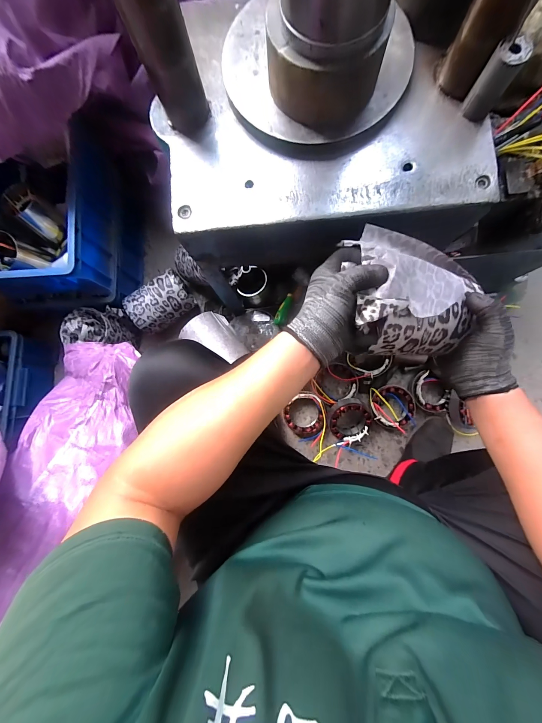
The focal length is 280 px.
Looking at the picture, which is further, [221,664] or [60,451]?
[60,451]

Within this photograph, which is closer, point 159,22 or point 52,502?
point 159,22

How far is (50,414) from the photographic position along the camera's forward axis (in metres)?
0.571

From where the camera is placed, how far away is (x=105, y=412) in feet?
1.840

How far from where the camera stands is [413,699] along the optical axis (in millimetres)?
169

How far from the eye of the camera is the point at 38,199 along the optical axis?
0.638 metres

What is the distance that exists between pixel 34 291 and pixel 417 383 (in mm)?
1069

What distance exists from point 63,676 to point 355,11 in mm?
575

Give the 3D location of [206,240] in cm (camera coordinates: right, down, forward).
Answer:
(-10.0, -18.7, 42.9)

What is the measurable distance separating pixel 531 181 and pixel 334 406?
0.574m

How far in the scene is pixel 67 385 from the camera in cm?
65.1

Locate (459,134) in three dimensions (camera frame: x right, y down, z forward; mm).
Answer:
(267, -322, 395)

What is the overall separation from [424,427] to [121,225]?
102.0cm

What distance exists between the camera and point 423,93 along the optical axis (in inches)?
15.68

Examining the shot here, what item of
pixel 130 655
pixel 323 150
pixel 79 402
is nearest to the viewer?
pixel 130 655

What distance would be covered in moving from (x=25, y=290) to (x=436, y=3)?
0.995 meters

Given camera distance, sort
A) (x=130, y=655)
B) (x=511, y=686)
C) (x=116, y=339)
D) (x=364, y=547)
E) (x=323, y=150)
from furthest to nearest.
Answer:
(x=116, y=339) > (x=323, y=150) > (x=364, y=547) > (x=511, y=686) > (x=130, y=655)

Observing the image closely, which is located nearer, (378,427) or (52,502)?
(52,502)

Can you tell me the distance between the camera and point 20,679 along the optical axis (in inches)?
5.58

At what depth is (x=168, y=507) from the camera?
265 millimetres

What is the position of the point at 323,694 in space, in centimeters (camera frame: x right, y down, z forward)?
(3.3, 20.8, 17.4)

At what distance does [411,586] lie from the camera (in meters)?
0.255

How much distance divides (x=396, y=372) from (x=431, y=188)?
51.3 centimetres
